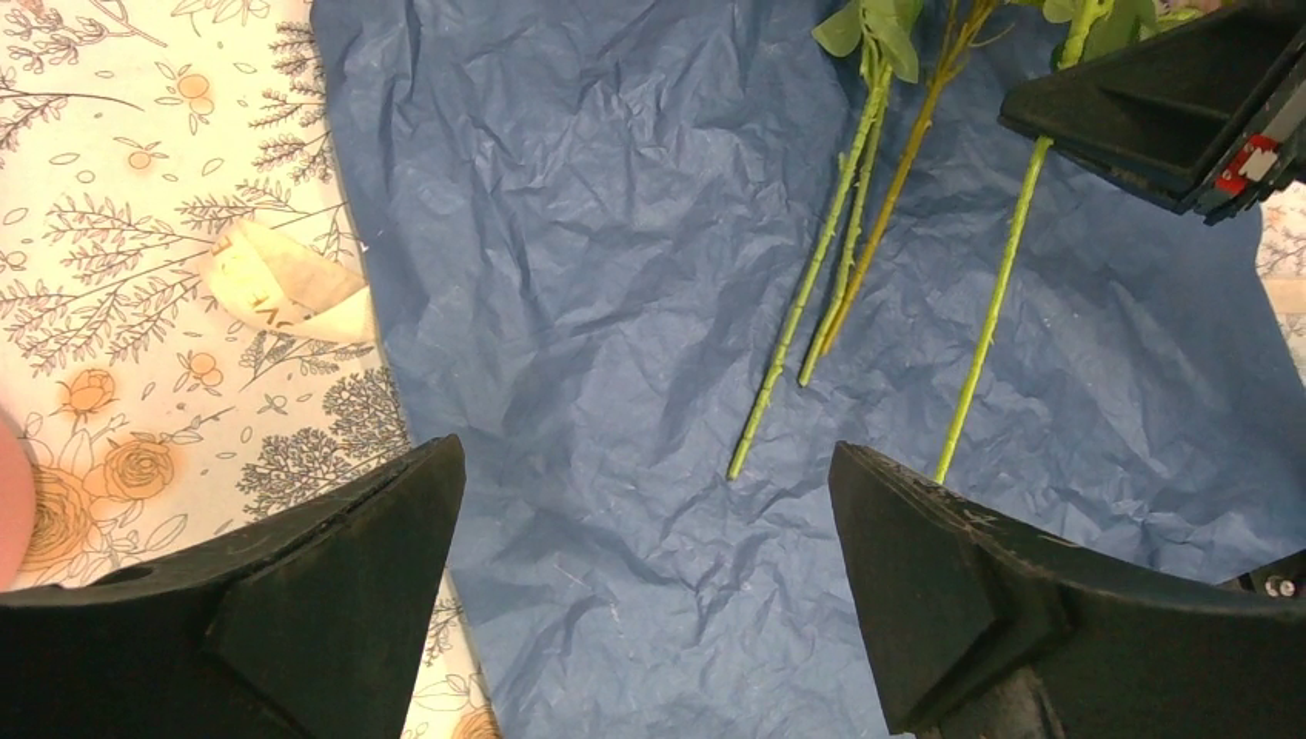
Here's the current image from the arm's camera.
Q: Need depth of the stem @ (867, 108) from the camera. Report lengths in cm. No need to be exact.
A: ~36 centimeters
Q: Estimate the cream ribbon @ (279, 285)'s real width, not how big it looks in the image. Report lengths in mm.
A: ~41 millimeters
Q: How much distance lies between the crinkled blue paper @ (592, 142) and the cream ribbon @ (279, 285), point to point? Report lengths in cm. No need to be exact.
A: ~16 centimeters
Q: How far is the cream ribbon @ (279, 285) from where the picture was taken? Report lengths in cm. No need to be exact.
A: ~30 centimeters
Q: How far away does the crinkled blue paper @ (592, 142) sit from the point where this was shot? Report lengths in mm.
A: ~340 millimeters
